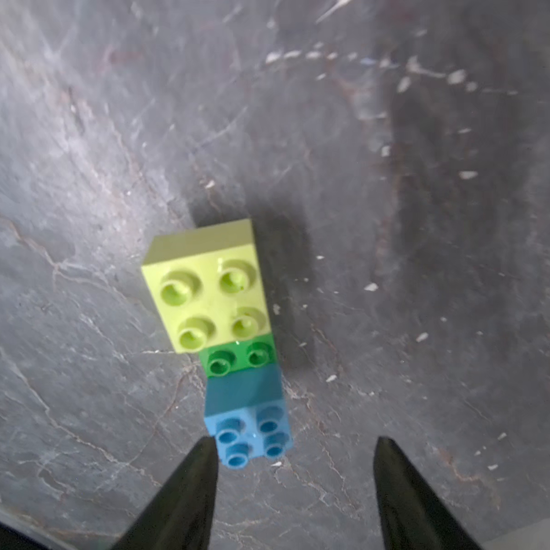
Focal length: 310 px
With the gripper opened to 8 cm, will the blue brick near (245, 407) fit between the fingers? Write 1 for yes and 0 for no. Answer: 1
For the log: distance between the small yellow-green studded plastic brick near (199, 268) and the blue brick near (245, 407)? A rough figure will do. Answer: 6 cm.
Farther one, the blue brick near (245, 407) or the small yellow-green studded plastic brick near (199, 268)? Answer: The blue brick.
